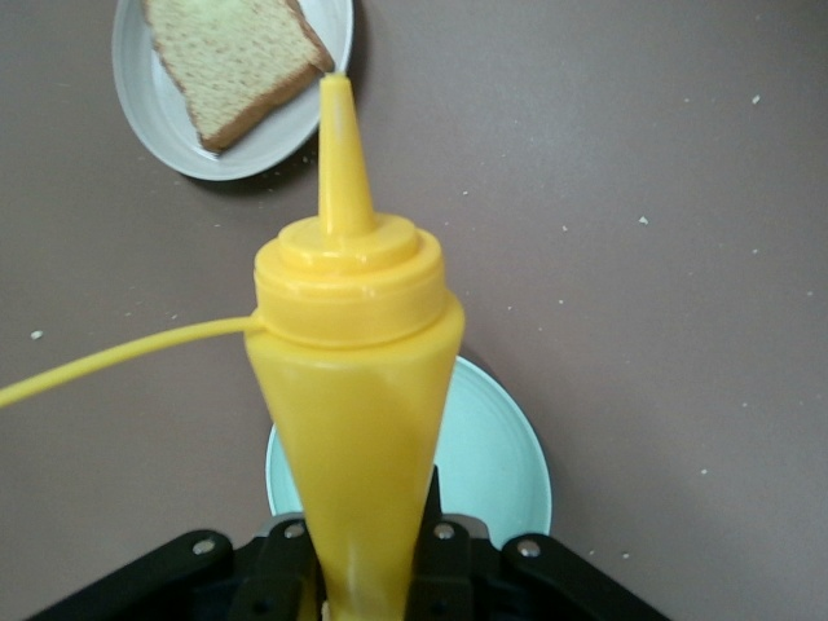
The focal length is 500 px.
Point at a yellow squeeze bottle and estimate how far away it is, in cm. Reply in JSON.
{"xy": [352, 355], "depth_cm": 8.8}
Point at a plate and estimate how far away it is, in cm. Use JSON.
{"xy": [150, 97], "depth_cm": 38.5}
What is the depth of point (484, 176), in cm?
32.9
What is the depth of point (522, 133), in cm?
32.0
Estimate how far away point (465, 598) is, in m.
0.088
